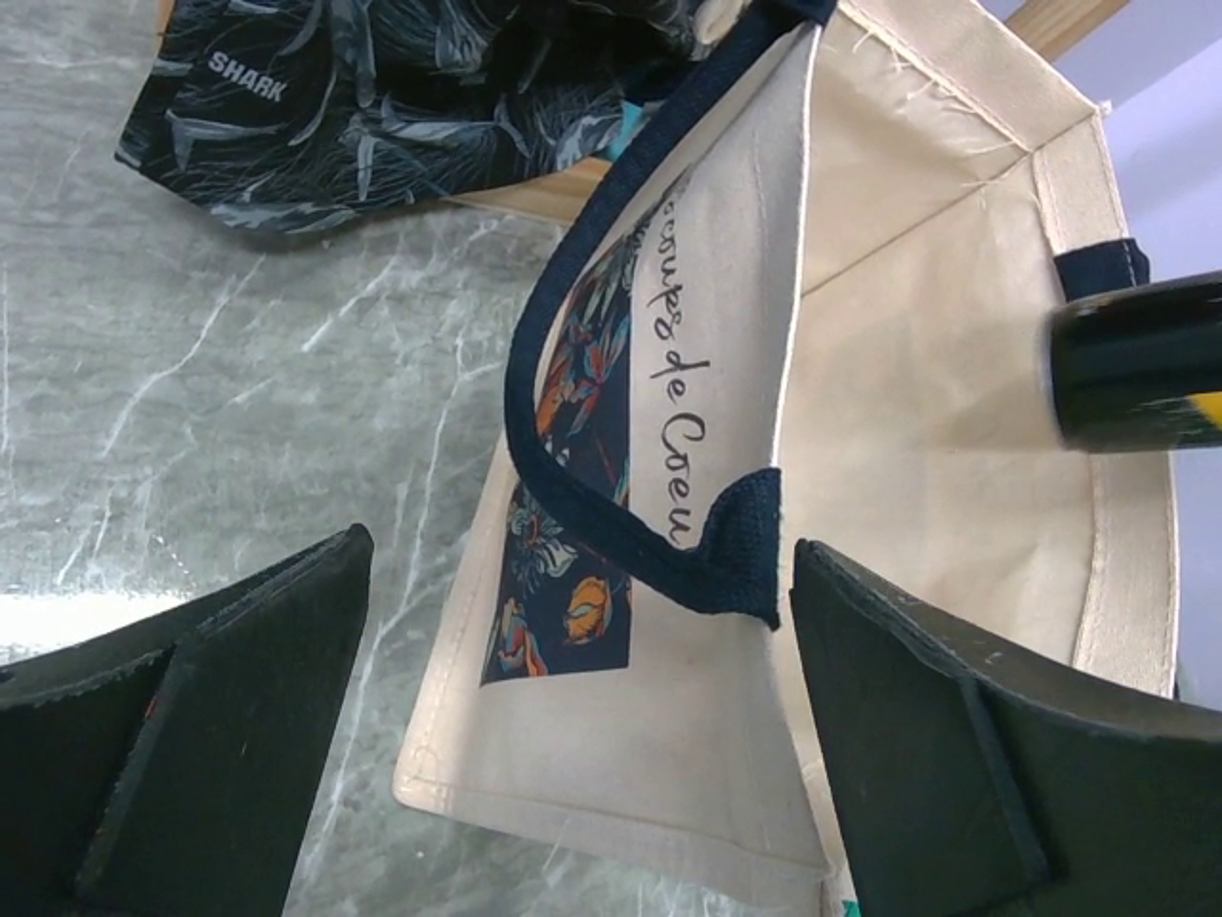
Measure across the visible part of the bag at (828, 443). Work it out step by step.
True size ≈ 25.2 cm
Edges: (510, 357), (1174, 537)
Size in pixels = √((1174 - 510)² + (537 - 357)²) = 688 px
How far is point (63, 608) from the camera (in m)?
0.301
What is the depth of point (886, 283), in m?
0.397
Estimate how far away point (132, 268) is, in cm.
35.5
